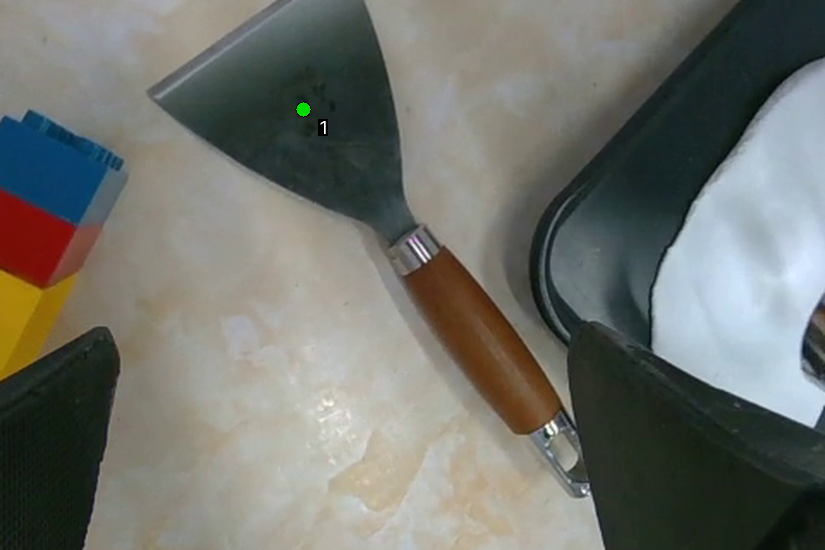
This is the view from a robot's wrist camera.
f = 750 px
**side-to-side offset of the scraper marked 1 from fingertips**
The lateral move that lines the hand up with the scraper marked 1 is 0.017 metres left.

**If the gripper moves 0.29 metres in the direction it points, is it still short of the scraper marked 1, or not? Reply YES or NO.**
NO

